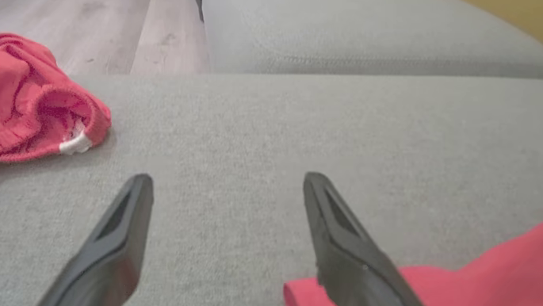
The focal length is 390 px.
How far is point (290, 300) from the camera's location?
17.6cm

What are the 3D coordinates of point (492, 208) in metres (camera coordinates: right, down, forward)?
(0.134, 0.034, 0.251)

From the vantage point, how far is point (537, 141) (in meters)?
0.328

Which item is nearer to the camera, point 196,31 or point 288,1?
point 288,1

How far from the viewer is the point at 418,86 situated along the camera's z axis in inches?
16.18

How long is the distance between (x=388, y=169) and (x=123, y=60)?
4.003ft

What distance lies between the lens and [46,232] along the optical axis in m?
0.195

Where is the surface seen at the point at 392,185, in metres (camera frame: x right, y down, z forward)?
(0.077, 0.021, 0.259)

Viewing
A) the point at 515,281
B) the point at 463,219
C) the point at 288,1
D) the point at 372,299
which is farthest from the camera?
the point at 288,1

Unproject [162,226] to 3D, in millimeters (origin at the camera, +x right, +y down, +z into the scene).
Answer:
(-60, 41, 208)

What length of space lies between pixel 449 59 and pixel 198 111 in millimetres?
466

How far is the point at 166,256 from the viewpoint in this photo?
0.634ft

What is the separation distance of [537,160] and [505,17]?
724 mm

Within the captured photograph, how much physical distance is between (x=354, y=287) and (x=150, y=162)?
0.650 feet

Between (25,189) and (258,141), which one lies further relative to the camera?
(258,141)

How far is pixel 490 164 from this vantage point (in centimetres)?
29.2

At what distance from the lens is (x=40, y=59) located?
29.5 centimetres

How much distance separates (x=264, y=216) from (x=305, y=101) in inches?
6.16

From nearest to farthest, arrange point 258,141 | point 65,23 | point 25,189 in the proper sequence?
point 25,189, point 258,141, point 65,23

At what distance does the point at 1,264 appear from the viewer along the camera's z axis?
0.579 ft

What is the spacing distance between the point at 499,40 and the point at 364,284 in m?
0.748

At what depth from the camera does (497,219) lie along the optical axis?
9.63 inches

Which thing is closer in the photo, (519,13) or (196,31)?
(519,13)
